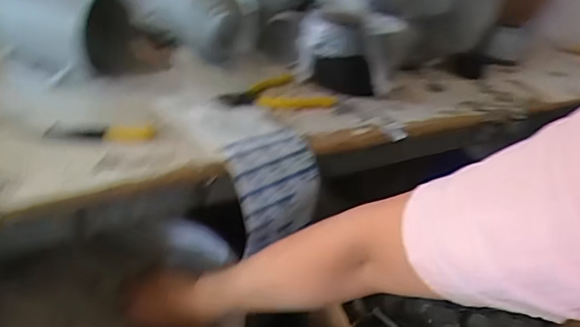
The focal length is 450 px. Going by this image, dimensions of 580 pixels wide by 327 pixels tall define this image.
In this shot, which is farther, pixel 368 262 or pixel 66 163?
pixel 66 163

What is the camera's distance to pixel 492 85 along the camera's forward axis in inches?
33.47

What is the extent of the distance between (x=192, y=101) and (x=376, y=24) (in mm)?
343

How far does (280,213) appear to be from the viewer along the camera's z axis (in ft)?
1.846

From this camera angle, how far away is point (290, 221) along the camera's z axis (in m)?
0.596

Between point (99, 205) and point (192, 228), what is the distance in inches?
8.33

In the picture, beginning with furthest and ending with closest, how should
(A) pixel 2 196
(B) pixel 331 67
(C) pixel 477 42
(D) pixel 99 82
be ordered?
1. (C) pixel 477 42
2. (B) pixel 331 67
3. (D) pixel 99 82
4. (A) pixel 2 196

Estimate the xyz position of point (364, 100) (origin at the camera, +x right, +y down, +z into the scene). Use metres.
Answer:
(0.121, -0.102, 0.735)

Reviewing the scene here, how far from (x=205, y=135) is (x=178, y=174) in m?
0.108

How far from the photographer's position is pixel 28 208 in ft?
1.411

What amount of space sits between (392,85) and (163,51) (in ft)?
1.279

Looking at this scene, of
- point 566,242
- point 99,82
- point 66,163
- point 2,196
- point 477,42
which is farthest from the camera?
point 477,42

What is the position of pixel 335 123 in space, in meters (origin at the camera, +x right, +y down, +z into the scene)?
(0.068, -0.059, 0.670)

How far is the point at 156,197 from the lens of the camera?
48.1 centimetres

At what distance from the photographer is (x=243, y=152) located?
54.3 centimetres

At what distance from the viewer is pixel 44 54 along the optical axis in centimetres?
66.9

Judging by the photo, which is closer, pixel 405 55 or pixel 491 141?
pixel 491 141

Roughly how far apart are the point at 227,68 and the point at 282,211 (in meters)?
0.355

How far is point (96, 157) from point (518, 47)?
93.6 cm

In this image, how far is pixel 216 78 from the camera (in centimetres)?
81.4

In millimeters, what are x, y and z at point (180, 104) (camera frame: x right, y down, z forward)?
(-155, -83, 637)

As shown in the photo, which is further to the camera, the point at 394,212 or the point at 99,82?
the point at 99,82

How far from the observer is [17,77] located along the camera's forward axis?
68.5cm
